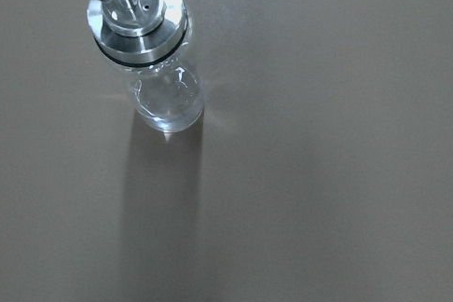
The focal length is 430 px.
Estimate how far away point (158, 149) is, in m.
0.371
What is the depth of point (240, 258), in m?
0.344
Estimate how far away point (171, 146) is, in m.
0.371
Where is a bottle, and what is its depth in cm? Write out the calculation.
Position in the image: (139, 20)
Opposite edges: (103, 52), (190, 16)
Apparent size = √((190 − 103)² + (52 − 16)²) = 94 px
Real size ≈ 5.1 cm
Distance from the camera = focal length × real size ÷ apparent size = 430 × 5.1 ÷ 94 = 23.3 cm
